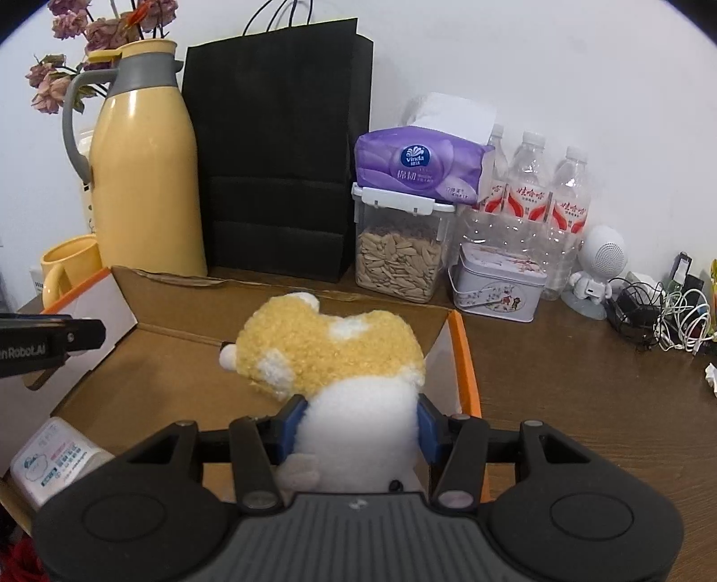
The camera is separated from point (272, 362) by one hundred forty-seven millimetres.
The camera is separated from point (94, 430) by one hundred eighty-seven millimetres.
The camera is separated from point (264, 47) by two hundred eighty-four millimetres.
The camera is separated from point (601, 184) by three hundred sixty-five millimetres.
